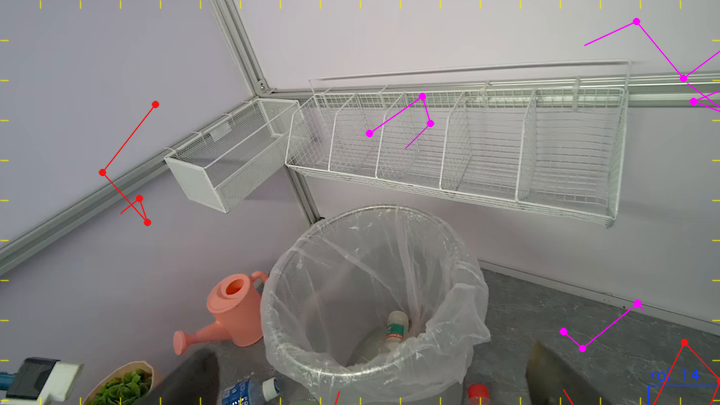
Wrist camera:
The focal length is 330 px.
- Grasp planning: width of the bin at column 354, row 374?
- 10.9 inches.
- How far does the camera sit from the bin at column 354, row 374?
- 13.4 inches.
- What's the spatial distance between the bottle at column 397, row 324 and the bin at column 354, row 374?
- 11.1 inches.
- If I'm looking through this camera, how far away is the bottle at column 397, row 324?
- 23.9 inches.
